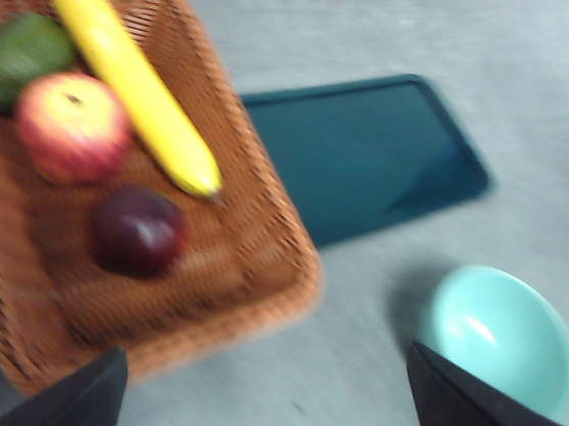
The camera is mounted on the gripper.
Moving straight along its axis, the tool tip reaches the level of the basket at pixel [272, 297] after 16.7 cm.
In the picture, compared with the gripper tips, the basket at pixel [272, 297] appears higher.
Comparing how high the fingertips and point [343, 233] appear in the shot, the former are lower.
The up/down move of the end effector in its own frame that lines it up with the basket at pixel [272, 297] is 6.6 cm down.
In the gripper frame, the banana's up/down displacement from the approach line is 5.5 cm up.
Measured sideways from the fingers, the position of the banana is 9.7 cm left.
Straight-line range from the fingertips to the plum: 18.2 cm.
